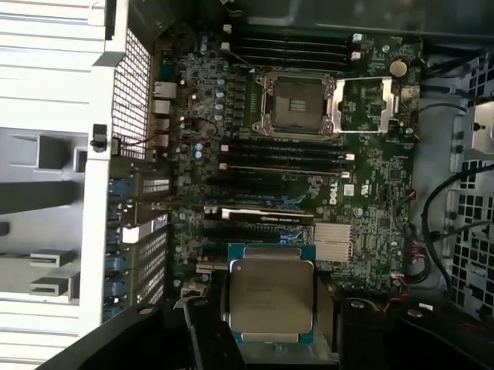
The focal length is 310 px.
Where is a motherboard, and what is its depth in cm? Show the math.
Position in the image: (287, 148)
Endpoints: (163, 160), (411, 168)
Span in pixels = sqrt((411 - 163)^2 + (168 - 160)^2) = 248 px
Physical span: about 29.6 cm
Distance = focal length * physical span / span in pixels = 310 * 29.6 / 248 = 37.0 cm
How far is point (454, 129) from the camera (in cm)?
37.6
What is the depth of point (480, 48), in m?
0.367
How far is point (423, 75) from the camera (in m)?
0.370
